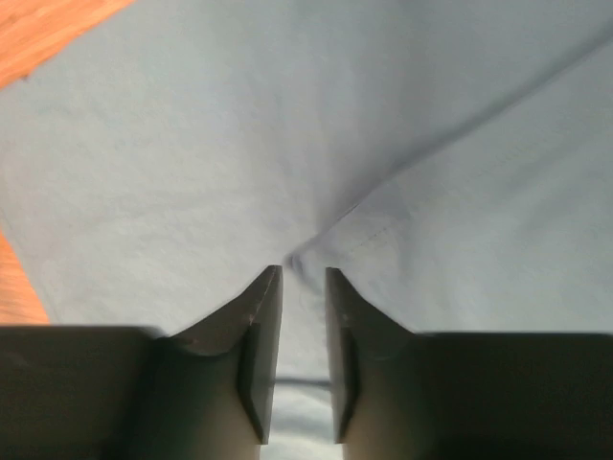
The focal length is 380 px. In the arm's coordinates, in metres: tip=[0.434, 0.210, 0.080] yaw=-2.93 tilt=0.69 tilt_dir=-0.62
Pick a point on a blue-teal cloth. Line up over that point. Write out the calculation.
Blue-teal cloth: pixel (191, 144)
Going straight down, the gripper lands at: (359, 226)
Offset right in the image ≈ -0.112 m
Offset up in the image ≈ 0.034 m
Image right, in the arm's axes = (cos(yaw), sin(yaw)) = (cos(-2.93), sin(-2.93)) = (-0.978, -0.210)
Image up, in the arm's axes = (-sin(yaw), cos(yaw)) = (0.210, -0.978)
Move = offset right × image right + offset up × image up = -0.112 × (-0.978, -0.210) + 0.034 × (0.210, -0.978) = (0.117, -0.010) m
Goal = tip + move = (0.434, 0.210) + (0.117, -0.010) = (0.551, 0.200) m
Distance to move = √(0.117² + (-0.010)²) = 0.117 m
Lined up already (within 0.02 m)? 0.117 ≥ 0.02, so no
